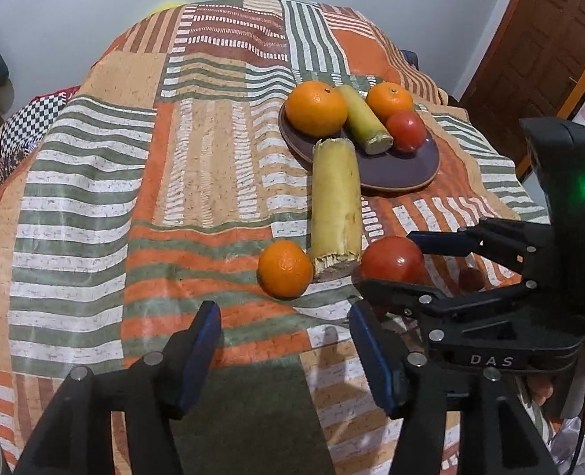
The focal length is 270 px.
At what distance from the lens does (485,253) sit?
6.08 inches

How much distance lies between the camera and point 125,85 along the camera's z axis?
0.257 meters

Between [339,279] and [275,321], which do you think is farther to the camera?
[339,279]

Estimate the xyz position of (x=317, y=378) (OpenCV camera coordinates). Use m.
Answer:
(0.015, 0.083, 0.144)

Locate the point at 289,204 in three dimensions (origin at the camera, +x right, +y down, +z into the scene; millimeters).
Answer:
(-2, -27, 220)

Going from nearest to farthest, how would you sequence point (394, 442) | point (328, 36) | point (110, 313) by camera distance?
point (394, 442) < point (110, 313) < point (328, 36)

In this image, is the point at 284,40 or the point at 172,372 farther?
the point at 284,40

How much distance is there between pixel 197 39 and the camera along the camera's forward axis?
1.030 feet

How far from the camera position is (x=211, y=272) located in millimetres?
182

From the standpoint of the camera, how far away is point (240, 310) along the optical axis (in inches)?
6.43

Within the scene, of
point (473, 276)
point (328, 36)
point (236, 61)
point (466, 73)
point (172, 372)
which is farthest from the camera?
point (466, 73)

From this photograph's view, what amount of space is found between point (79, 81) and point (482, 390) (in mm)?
1517

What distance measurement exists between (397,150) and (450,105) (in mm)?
2228

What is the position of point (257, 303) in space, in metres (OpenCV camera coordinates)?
(-0.022, 0.042, 0.168)

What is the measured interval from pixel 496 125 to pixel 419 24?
0.949 meters

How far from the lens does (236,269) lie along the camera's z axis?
19.1 cm

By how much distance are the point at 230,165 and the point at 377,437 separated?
0.249m

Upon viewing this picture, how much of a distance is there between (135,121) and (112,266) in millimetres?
176

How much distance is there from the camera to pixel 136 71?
27.2 centimetres

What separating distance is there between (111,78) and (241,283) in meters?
0.316

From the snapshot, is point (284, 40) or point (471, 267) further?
point (284, 40)

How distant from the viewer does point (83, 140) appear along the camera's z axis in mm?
196

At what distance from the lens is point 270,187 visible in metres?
0.227
